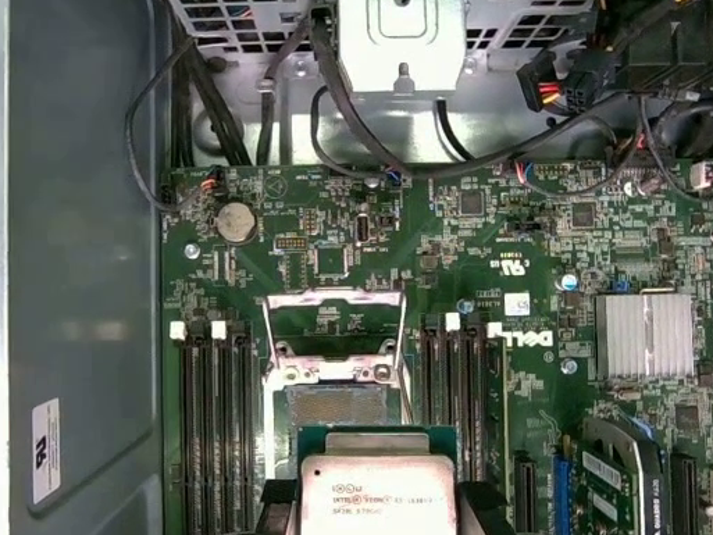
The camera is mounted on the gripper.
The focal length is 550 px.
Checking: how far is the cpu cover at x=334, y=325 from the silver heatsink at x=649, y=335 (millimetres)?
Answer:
Around 159 millimeters
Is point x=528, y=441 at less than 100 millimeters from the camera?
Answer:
No
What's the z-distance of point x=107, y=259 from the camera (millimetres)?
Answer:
Around 223 millimeters
